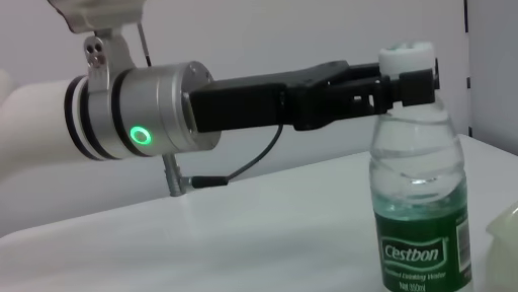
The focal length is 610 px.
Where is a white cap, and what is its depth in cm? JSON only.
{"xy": [410, 57], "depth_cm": 33.7}
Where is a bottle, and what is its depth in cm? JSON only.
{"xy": [419, 189], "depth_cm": 36.1}
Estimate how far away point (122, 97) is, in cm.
38.0
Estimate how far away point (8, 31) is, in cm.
65.2
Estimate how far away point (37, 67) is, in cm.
67.3
